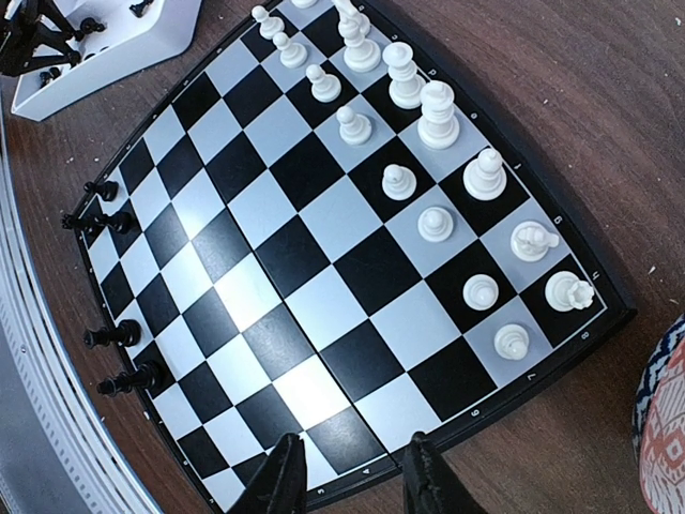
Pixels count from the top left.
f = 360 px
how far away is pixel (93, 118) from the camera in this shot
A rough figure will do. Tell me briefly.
The camera is 27 centimetres from pixel (93, 118).
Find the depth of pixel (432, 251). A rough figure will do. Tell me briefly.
Its depth is about 16 centimetres.
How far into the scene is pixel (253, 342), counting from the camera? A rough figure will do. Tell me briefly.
19 centimetres.
